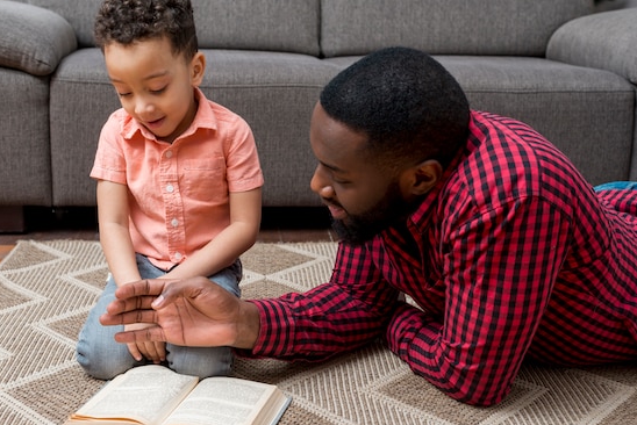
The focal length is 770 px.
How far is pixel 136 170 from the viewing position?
1.30 meters

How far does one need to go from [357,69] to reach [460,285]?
33 cm

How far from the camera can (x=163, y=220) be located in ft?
4.35

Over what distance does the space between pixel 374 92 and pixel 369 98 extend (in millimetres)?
10

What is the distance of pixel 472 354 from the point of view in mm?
1082

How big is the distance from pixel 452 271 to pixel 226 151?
1.51 ft

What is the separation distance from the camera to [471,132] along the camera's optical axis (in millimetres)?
1062

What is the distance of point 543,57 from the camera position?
2.60 metres

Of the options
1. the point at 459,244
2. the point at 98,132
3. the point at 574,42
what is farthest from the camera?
the point at 574,42

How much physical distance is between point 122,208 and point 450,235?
1.85 feet

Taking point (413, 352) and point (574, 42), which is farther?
point (574, 42)

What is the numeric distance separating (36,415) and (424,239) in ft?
2.00

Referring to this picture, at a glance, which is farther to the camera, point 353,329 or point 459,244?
point 353,329

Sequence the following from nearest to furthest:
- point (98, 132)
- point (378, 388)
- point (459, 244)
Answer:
1. point (459, 244)
2. point (378, 388)
3. point (98, 132)

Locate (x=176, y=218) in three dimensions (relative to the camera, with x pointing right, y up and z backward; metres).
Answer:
(-0.24, -0.01, -1.30)

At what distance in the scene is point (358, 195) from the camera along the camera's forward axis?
103 centimetres

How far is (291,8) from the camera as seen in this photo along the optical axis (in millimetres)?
2438

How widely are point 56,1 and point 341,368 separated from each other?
5.37 ft

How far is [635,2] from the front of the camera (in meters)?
3.48

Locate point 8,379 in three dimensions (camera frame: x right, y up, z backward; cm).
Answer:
(-48, -26, -119)

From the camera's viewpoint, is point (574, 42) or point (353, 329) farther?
point (574, 42)

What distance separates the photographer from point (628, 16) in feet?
7.29

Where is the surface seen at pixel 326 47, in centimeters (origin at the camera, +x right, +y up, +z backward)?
(2, 53, -248)
